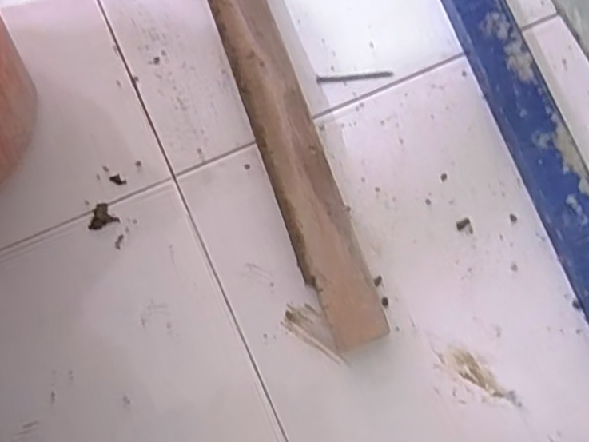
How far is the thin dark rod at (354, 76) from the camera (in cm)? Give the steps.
Edge pixels: (316, 80), (393, 74)
Physical size ≈ 7.3 cm
Size in pixels = √((393 − 316)² + (80 − 74)²) = 77 px
Focal length ≈ 620 px
Depth = focal length × physical size / size in pixels = 620 × 7.3 / 77 = 58.8 cm
